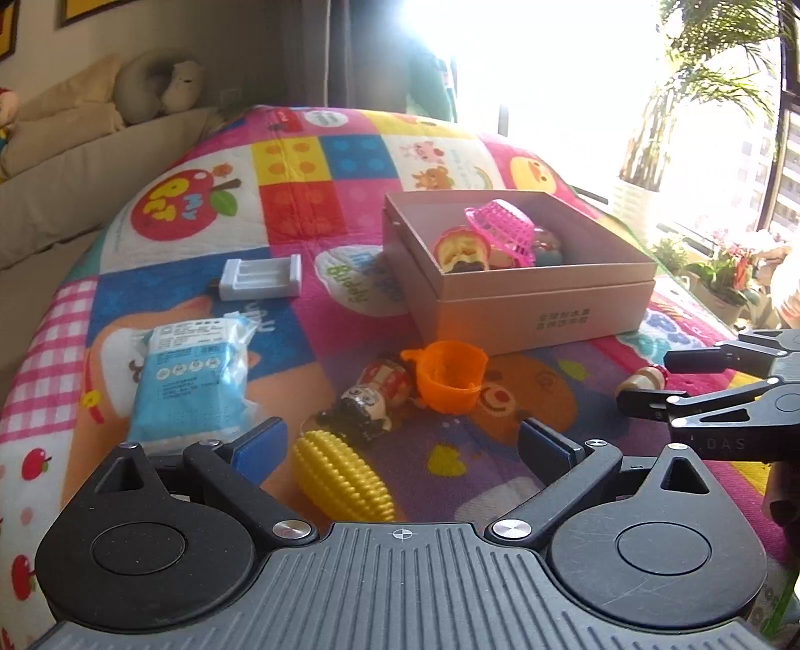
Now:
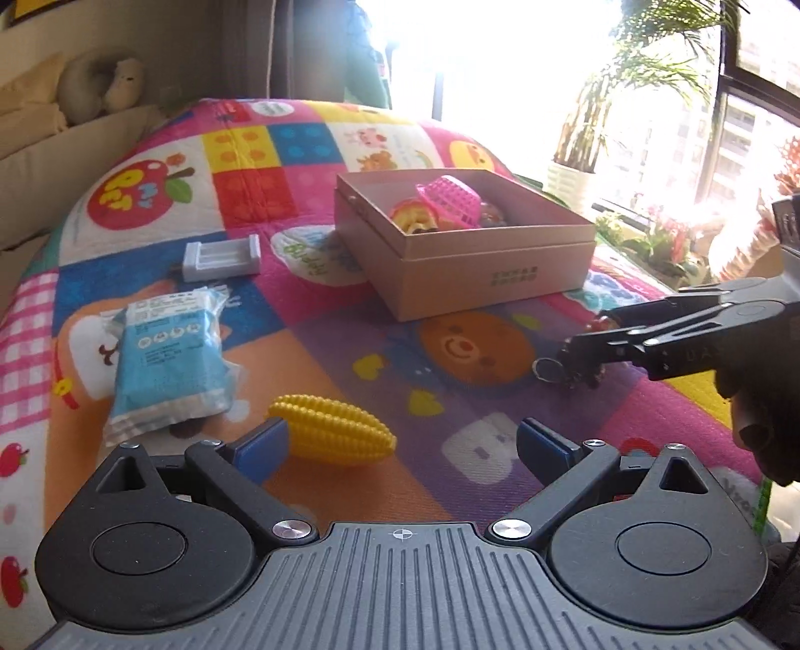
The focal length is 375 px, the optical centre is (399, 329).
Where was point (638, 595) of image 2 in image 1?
on the gripper
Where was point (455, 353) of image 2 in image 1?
[490, 404]
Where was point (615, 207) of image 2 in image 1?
[680, 228]
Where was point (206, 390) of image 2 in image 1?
[219, 428]
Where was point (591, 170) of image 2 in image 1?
[656, 189]
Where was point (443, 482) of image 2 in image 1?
hidden
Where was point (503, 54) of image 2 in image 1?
[568, 65]
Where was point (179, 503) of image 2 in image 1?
on the gripper
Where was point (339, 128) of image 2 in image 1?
[395, 141]
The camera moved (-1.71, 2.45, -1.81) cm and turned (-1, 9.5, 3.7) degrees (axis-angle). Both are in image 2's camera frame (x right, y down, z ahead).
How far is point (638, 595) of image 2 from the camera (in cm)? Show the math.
Match in image 1: it moves with the camera, so can't triangulate
Depth ≈ 3.7 cm
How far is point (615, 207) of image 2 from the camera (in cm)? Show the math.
Match in image 1: (680, 228)
Lens distortion: too large to triangulate
Depth ≈ 167.6 cm
